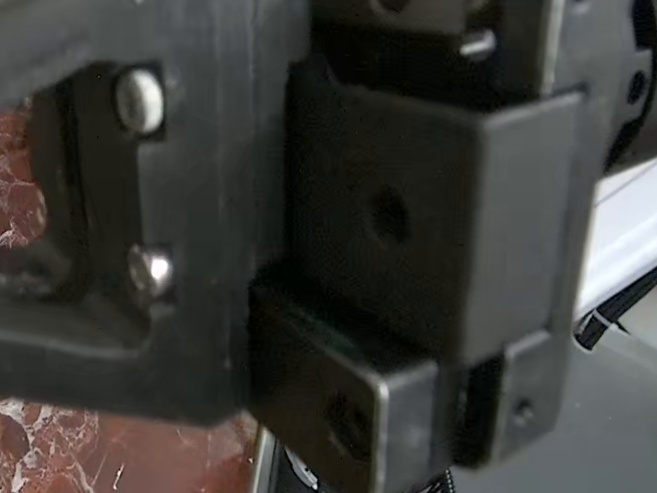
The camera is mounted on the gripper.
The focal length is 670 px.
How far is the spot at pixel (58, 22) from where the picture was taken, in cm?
Approximately 6.9 cm

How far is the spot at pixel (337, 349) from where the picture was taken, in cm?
Approximately 8.6 cm

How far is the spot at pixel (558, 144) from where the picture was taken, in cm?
Approximately 8.0 cm

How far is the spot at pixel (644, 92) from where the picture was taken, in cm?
Approximately 13.7 cm

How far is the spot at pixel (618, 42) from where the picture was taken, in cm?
Approximately 8.1 cm

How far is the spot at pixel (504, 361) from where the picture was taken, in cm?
Approximately 8.8 cm

